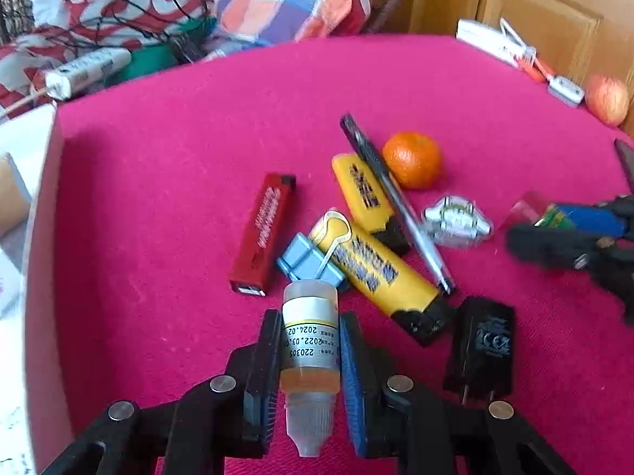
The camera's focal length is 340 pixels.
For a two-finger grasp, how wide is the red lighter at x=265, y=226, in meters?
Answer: Approximately 0.020 meters
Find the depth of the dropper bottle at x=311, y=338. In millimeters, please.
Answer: Approximately 104 millimeters
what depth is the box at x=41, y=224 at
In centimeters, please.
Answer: Approximately 14.4 centimeters
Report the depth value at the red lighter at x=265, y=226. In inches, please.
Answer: Approximately 6.7 inches
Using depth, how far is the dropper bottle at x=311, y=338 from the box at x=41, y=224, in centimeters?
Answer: Approximately 16.2 centimeters
